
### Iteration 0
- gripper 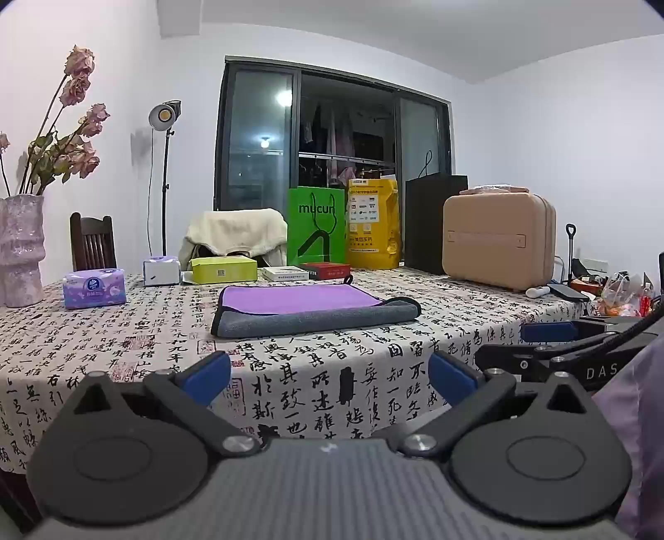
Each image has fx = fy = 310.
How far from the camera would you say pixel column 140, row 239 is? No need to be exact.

1779 millimetres.

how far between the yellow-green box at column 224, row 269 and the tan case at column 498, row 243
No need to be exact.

688 millimetres.


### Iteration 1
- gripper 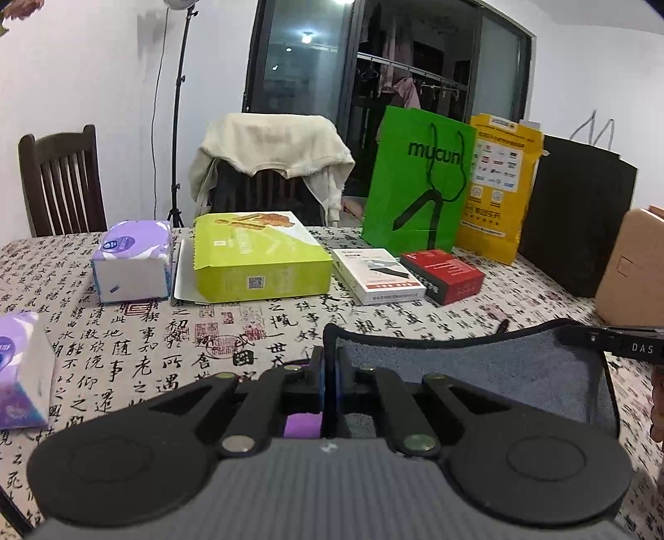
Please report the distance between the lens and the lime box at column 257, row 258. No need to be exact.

365 millimetres.

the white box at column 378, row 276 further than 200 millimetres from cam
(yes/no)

Yes.

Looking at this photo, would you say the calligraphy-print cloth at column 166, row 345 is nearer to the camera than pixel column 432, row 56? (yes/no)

Yes.

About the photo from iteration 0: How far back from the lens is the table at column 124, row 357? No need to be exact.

285 millimetres.


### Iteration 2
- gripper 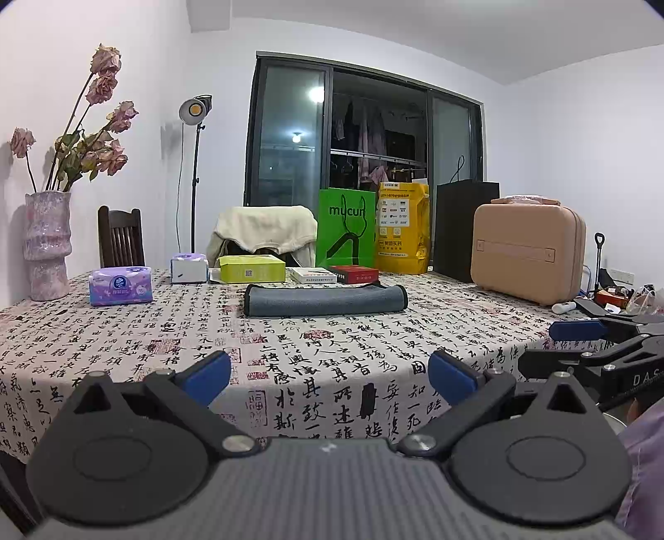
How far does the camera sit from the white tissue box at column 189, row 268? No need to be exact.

733 millimetres.

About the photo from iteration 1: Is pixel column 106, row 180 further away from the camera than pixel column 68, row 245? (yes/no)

Yes.

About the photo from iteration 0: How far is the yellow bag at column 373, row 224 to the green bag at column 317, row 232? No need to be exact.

196 millimetres.

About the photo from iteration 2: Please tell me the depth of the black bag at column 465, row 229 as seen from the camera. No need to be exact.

906 millimetres.

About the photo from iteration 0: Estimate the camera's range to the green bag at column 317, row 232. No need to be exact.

983 millimetres.

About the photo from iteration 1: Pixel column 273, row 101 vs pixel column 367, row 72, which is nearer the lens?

Pixel column 273, row 101.

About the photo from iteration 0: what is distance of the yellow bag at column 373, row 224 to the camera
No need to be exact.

1031 millimetres.

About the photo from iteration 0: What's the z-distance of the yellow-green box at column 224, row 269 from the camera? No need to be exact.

760 millimetres.

